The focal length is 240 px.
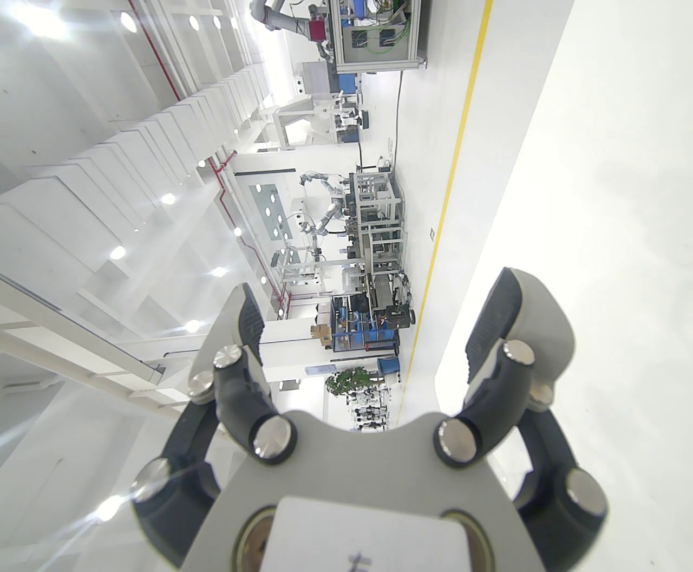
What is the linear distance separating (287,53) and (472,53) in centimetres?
578.8

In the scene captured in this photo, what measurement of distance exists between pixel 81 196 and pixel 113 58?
2.257 meters

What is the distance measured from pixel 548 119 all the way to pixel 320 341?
601.8 cm

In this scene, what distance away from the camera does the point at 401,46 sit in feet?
7.976

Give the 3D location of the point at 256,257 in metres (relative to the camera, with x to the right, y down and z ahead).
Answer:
(-3.066, -0.268, 6.637)

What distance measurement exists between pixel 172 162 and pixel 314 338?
4414 millimetres

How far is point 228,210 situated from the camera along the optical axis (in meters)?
5.700

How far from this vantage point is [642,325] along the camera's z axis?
0.191 metres

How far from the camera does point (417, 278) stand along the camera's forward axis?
3788mm

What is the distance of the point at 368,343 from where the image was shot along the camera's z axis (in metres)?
5.793

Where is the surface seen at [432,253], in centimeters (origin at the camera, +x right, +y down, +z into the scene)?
(80.0, -17.3, 298.4)

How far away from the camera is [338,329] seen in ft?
18.841

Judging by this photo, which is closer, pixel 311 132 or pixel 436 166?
pixel 436 166

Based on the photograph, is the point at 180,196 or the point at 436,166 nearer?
the point at 436,166

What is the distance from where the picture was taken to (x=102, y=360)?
3549mm

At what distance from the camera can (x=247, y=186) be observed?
616.1 centimetres

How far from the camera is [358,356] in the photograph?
228.77 inches

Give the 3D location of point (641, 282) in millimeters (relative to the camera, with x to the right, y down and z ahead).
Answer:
(214, 12, 189)

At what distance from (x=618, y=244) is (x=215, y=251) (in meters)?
6.286

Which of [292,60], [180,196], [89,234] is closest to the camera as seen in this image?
[89,234]

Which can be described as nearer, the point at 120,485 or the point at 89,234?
the point at 89,234

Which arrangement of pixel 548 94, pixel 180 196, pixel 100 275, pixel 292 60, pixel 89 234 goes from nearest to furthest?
pixel 548 94, pixel 89 234, pixel 100 275, pixel 180 196, pixel 292 60

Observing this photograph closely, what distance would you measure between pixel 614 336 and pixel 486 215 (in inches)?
66.47
